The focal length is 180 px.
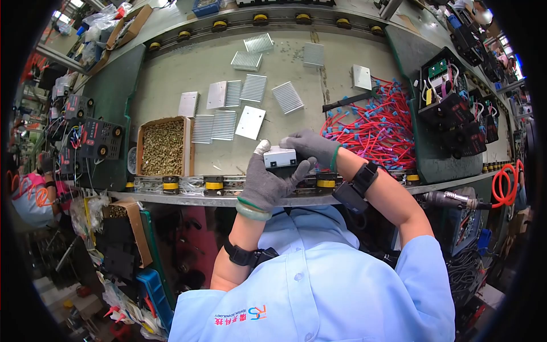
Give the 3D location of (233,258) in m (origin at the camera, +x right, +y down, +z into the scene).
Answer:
(-0.072, 0.176, 0.295)

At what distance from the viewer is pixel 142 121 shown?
530 mm

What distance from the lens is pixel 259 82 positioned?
0.460m

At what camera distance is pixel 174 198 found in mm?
420

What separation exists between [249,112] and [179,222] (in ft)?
2.027

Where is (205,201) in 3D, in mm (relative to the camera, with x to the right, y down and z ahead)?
(-166, 89, 412)

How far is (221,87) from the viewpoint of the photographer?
46.0 cm

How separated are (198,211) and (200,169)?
0.419 metres

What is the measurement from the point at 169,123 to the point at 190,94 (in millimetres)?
114

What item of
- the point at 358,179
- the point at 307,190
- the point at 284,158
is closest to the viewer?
the point at 358,179

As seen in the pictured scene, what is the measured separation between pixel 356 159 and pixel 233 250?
0.288m

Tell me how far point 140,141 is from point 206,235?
59.3 cm

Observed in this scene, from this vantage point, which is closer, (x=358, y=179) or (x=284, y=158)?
(x=358, y=179)

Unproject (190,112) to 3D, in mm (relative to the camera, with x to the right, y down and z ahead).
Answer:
(-246, -164, 477)

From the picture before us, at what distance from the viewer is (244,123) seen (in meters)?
0.464

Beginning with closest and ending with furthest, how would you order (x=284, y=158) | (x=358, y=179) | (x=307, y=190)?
(x=358, y=179), (x=284, y=158), (x=307, y=190)

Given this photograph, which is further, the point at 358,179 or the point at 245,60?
the point at 245,60

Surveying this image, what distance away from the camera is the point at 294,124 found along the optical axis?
0.480 m

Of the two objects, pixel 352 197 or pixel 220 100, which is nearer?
pixel 352 197

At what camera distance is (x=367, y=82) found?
443 mm

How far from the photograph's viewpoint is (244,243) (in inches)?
11.91

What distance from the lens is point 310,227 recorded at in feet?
1.365

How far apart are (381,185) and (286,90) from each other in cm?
34.9
